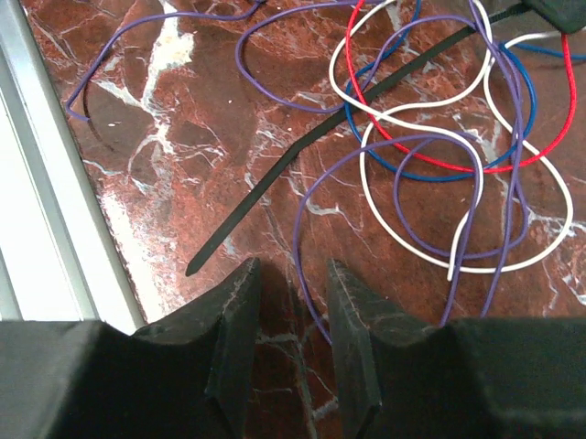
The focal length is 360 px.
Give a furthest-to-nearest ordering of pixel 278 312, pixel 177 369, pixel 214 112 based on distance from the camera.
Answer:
pixel 214 112
pixel 278 312
pixel 177 369

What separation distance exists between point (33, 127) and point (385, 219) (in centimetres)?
17.0

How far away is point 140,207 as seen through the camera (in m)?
0.160

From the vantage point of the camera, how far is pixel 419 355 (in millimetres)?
40

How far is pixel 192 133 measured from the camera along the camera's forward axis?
169 mm

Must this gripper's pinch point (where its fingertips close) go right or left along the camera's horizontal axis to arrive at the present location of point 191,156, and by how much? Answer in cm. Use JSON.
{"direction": "left", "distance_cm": 4.2}

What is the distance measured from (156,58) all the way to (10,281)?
0.399ft

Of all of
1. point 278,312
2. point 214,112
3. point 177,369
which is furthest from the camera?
point 214,112

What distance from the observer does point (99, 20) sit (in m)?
0.183

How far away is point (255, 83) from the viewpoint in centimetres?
17.2

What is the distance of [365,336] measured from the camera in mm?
69

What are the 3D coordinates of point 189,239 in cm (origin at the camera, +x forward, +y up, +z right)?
(15.7, -0.7, -4.6)

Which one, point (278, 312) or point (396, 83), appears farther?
point (396, 83)

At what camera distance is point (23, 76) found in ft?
0.572

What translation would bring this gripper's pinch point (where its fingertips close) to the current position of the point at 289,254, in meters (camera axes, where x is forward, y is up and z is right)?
(0.007, 0.004, 0.003)

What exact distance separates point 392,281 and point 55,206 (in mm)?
152

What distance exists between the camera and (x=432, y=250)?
156 mm

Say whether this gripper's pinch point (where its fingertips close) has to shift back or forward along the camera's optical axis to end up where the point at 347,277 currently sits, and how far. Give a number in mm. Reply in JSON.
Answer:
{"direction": "back", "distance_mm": 31}

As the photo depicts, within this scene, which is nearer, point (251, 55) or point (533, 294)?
point (533, 294)

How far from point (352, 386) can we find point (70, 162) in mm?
162

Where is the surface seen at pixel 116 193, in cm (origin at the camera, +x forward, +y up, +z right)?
(16.1, 1.3, -8.1)

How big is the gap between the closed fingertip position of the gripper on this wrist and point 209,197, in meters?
0.046

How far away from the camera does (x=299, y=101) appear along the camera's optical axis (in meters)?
0.174

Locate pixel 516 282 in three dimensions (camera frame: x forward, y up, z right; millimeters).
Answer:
(155, -26, 96)

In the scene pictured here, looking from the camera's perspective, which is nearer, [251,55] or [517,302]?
[517,302]

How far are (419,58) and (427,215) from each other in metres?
0.082

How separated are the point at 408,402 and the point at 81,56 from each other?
0.210m
